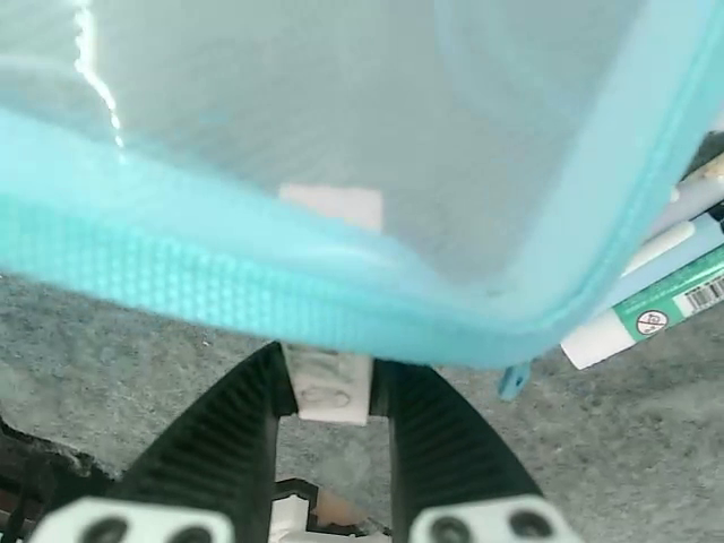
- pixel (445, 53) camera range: 5.5 inches
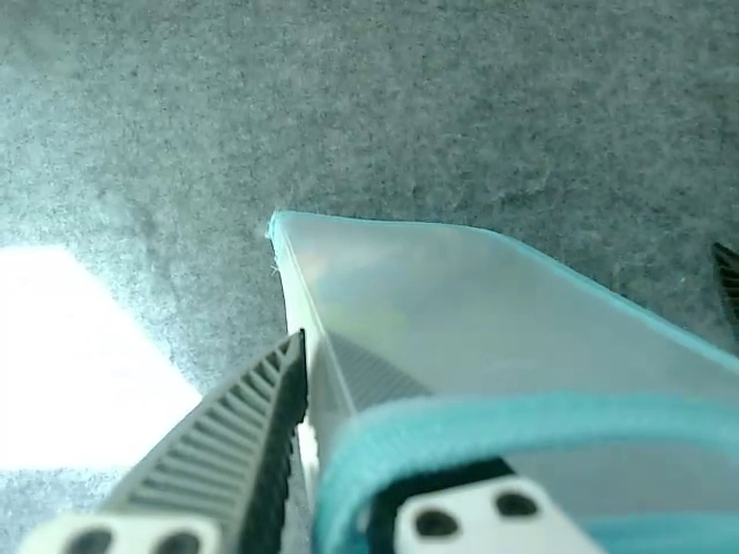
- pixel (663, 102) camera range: 11.9 inches
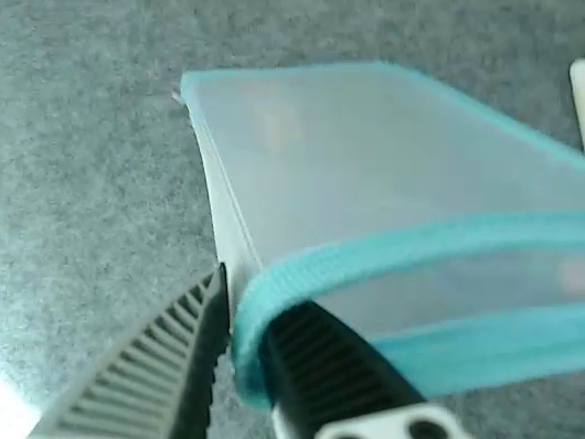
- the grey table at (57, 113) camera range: 11.2 inches
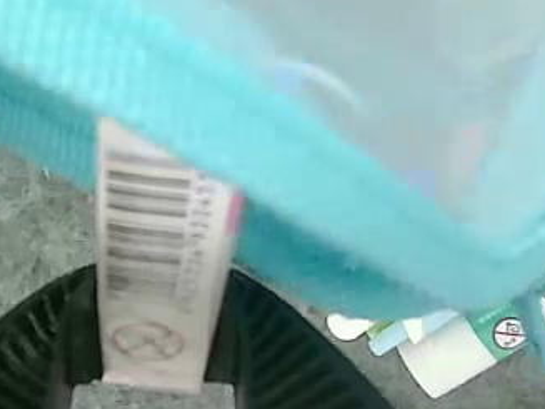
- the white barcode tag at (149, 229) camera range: 3.9 inches
